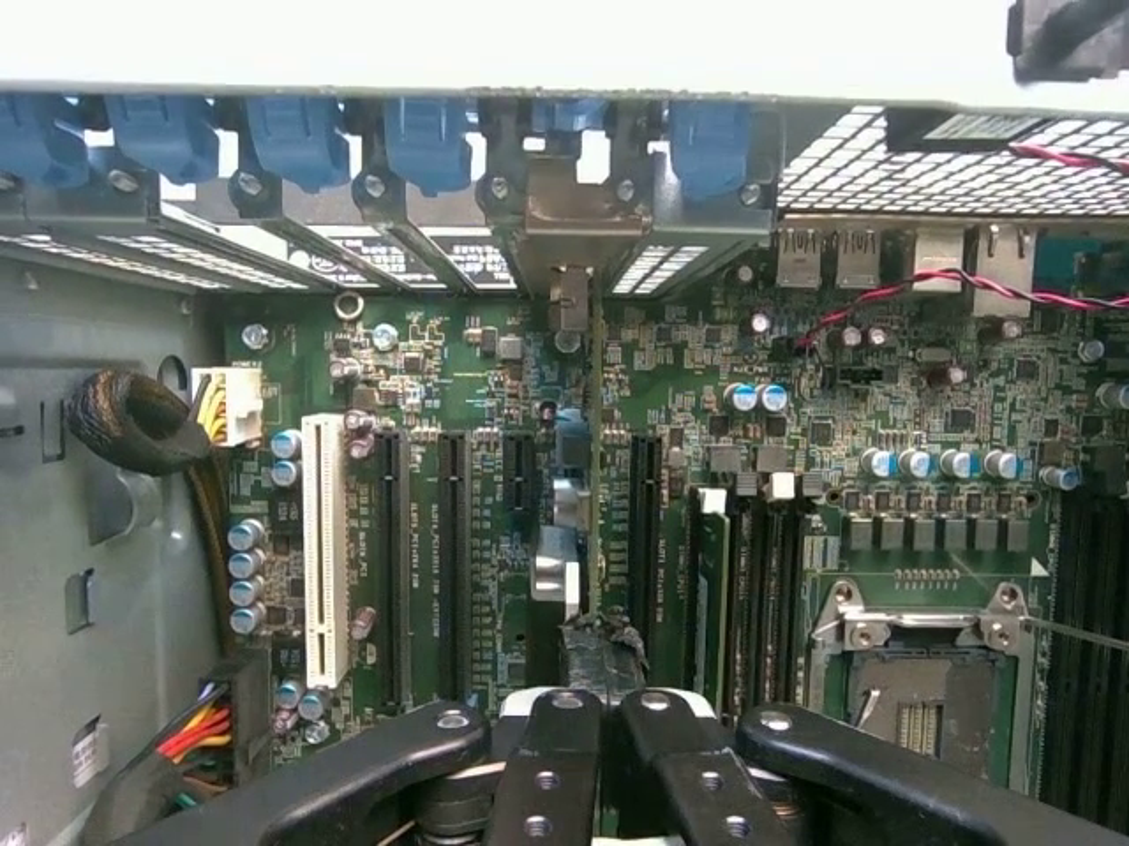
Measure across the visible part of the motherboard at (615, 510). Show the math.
Physical span: about 27.2 cm
Opposite edges: (232, 497), (1057, 526)
Apparent span = sqrt((1057 - 232)^2 + (526 - 497)^2) = 826 px
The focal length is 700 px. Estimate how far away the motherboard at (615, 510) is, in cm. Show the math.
Distance from the camera = focal length * physical span / apparent span = 700 * 27.2 / 826 = 23.1 cm
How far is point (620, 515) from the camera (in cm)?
22.6
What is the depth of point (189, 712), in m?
0.198
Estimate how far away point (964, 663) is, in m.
0.231
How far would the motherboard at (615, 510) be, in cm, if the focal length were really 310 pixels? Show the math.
Distance from the camera = focal length * physical span / apparent span = 310 * 27.2 / 826 = 10.2 cm
